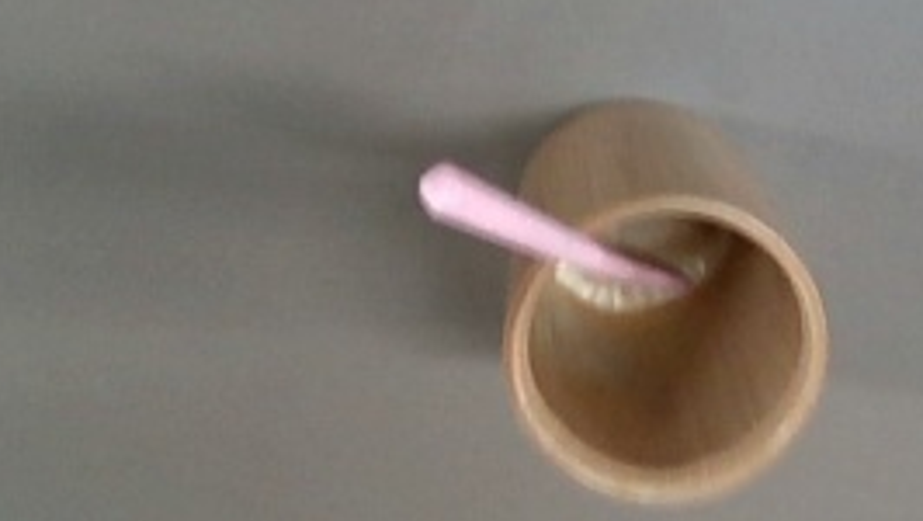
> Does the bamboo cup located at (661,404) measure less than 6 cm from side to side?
nope
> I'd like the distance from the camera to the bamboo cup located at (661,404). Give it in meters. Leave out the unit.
0.392
